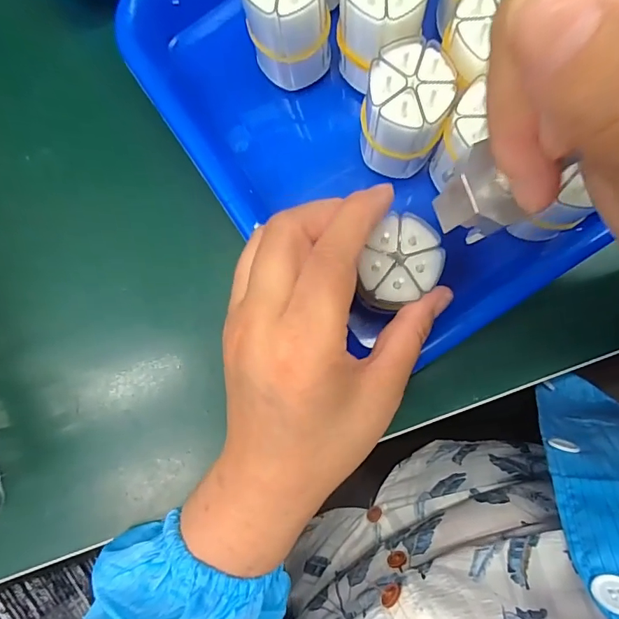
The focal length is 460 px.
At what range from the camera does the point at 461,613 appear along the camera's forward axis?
0.599 ft

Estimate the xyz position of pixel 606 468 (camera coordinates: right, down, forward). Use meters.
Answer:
(0.181, 0.098, 0.259)

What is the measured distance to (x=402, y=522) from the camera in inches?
12.31

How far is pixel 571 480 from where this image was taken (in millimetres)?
252

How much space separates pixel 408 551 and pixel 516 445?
157mm

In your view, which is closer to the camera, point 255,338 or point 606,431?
point 255,338

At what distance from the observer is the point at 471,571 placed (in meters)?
0.21

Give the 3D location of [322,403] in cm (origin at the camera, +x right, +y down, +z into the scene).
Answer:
(0.6, 3.7, 17.1)

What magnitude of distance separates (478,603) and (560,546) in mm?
56

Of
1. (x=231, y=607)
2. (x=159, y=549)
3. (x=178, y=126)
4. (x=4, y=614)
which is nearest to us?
(x=231, y=607)

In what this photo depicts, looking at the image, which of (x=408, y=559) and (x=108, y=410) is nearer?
(x=408, y=559)

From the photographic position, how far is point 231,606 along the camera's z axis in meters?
0.20

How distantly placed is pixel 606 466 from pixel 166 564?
0.26m

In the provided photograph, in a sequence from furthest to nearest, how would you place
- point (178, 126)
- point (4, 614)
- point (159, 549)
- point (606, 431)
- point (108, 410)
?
point (4, 614) → point (108, 410) → point (606, 431) → point (178, 126) → point (159, 549)

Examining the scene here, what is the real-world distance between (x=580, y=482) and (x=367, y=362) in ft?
0.54

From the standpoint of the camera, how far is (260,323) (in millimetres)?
177

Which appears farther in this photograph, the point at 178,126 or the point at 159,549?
the point at 178,126

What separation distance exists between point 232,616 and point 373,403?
12.0cm

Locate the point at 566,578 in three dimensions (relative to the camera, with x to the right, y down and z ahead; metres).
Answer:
(0.120, 0.126, 0.192)

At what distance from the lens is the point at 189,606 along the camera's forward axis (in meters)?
0.19

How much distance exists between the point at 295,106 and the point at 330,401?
0.20 meters

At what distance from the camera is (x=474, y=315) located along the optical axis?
23.2 cm

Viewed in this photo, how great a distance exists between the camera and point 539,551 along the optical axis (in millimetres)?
208
